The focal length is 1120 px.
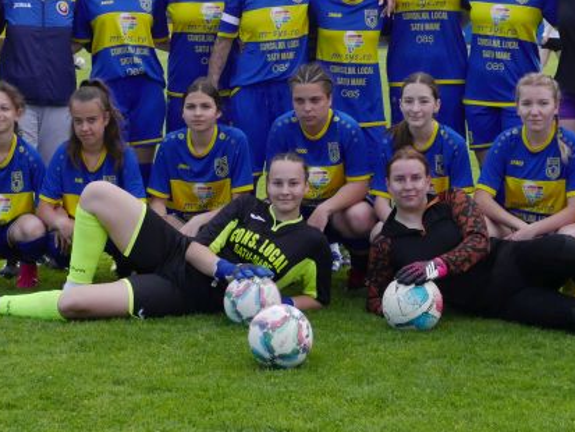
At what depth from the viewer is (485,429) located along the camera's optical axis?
3.23 metres

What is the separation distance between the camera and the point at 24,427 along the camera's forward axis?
10.7 feet

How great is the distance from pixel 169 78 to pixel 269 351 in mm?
2469

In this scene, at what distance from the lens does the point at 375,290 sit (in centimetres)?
462

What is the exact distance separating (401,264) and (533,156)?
777 mm

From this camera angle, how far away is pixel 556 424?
327 cm

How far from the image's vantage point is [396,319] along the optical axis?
431 centimetres

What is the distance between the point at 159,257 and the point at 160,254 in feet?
0.04

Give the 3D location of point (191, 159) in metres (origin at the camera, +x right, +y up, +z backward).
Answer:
(-0.44, 0.26, -5.11)

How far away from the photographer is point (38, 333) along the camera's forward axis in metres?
4.26

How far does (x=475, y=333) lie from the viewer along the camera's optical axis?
4.29m

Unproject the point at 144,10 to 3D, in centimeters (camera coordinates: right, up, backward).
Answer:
(-72, 103, -561)

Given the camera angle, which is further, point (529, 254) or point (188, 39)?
point (188, 39)

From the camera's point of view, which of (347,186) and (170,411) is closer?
(170,411)

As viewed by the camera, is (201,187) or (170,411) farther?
(201,187)

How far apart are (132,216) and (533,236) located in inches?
64.4

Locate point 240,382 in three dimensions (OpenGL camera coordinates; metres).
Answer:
(-0.15, -0.54, -3.67)

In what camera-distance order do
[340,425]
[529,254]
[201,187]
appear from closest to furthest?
[340,425] < [529,254] < [201,187]

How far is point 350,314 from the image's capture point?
15.3 ft

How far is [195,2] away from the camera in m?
5.66

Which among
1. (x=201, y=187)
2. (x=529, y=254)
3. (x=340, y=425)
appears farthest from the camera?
(x=201, y=187)

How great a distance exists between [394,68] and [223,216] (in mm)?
1469

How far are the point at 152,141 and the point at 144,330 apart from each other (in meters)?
1.63
